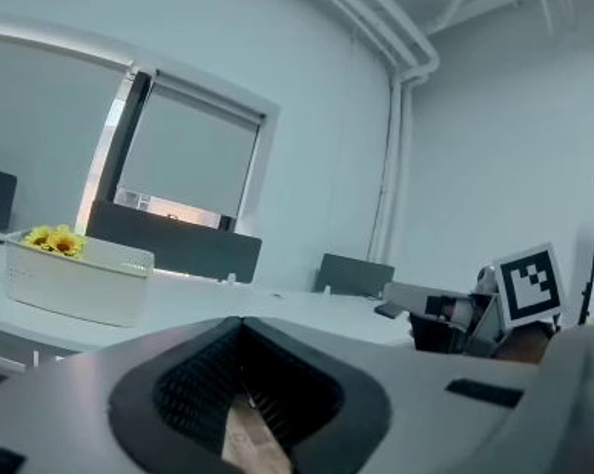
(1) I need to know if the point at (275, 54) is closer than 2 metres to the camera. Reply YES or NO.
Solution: YES.
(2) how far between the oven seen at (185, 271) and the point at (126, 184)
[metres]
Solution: I can't tell, because I don't see any oven.
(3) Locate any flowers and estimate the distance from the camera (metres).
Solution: (54, 243), 0.348 metres
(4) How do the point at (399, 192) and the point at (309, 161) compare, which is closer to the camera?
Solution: The point at (309, 161) is nearer.
